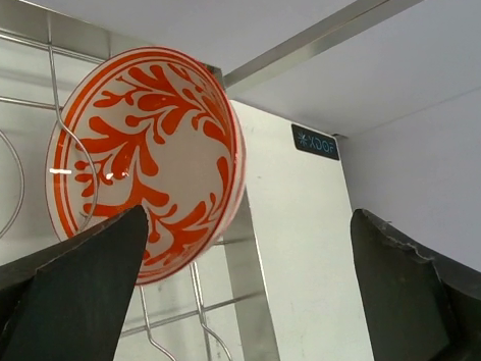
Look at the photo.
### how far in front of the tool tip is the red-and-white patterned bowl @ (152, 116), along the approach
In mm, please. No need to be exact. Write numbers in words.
Ninety-one millimetres

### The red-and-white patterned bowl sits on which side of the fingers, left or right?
Left

